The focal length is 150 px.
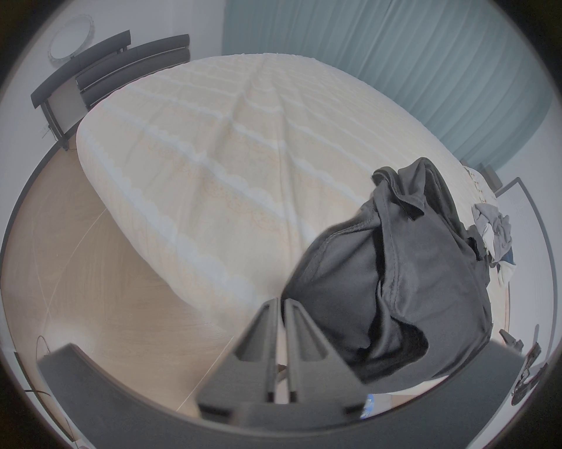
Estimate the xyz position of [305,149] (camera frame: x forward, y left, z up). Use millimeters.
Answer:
(184, -32, 96)

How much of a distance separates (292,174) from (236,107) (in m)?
0.158

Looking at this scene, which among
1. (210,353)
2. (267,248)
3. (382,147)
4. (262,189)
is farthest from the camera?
(210,353)

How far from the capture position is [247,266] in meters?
0.111

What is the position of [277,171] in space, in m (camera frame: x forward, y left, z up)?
(0.156, 0.003, 0.056)

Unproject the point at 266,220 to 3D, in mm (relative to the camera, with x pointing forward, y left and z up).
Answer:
(129, 12, 3)

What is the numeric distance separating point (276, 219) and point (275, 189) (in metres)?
0.032

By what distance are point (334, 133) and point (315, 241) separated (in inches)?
8.02

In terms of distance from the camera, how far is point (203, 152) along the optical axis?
0.476ft

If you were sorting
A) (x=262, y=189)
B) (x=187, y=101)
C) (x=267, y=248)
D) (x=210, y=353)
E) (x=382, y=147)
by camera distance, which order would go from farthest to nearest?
(x=210, y=353), (x=382, y=147), (x=187, y=101), (x=262, y=189), (x=267, y=248)

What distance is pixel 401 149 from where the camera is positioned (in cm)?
28.3

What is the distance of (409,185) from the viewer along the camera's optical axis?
17.0 centimetres

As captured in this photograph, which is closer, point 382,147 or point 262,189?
point 262,189

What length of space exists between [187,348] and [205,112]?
577 mm

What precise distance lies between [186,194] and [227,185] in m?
0.039

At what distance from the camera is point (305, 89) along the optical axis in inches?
11.87

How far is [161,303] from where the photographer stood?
0.364 m

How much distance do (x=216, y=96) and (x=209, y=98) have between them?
0.014 meters

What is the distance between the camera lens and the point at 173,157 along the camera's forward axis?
13.5 cm

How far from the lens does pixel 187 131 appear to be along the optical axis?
15.4 cm

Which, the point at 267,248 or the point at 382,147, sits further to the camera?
the point at 382,147

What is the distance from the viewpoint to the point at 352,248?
12.5cm
